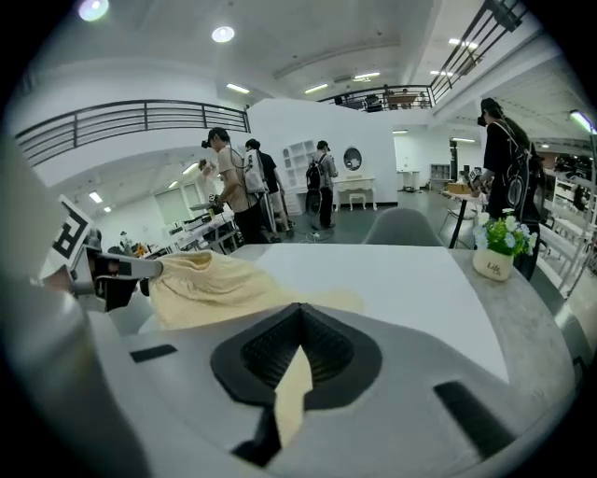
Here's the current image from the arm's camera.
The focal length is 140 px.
the spot at pixel (354, 135) depth from viewpoint:
9.5 ft.
closer to viewer the spot at pixel (268, 105) vs the spot at pixel (234, 197):
The spot at pixel (234, 197).
the spot at pixel (204, 243) distance from viewpoint:
6.6 ft.
the spot at pixel (407, 288) depth value:
1.0 ft.
